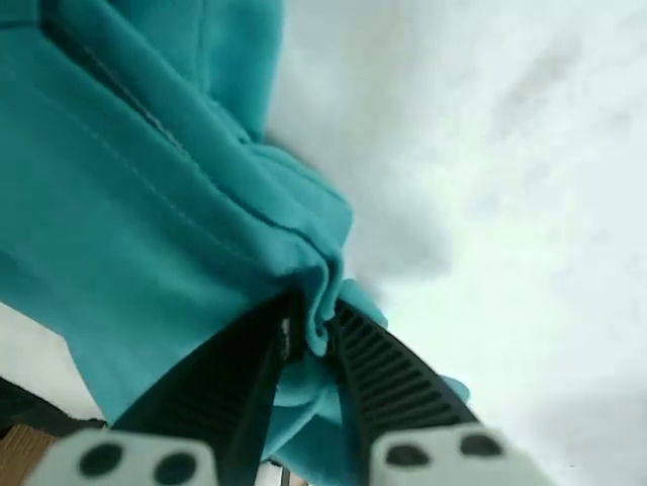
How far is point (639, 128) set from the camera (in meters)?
0.095

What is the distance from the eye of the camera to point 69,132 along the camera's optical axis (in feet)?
0.388

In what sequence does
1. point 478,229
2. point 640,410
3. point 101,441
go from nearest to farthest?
1. point 101,441
2. point 478,229
3. point 640,410

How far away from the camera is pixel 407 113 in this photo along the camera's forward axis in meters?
0.102

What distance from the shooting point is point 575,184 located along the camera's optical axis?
107 millimetres

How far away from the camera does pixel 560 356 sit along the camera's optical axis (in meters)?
0.150

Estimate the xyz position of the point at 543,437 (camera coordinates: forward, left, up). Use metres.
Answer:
(0.184, -0.090, -0.080)

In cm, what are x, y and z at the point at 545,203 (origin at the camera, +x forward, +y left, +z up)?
(11.2, -5.5, 0.8)

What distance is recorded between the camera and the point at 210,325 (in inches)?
5.55

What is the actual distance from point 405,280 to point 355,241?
22mm

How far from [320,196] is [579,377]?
111 millimetres

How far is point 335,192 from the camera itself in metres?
0.118

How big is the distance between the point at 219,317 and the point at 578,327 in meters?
0.108

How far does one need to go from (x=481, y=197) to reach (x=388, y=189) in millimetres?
23

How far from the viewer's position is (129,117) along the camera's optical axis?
11.3 cm

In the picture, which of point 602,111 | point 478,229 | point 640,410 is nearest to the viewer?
point 602,111

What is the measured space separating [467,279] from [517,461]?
0.217 ft

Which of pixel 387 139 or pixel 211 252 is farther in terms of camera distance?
pixel 211 252

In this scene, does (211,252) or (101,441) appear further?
(211,252)

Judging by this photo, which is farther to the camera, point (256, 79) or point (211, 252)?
point (211, 252)

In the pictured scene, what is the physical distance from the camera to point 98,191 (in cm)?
12.8

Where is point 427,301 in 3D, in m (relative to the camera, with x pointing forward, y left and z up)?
(0.143, -0.034, -0.020)
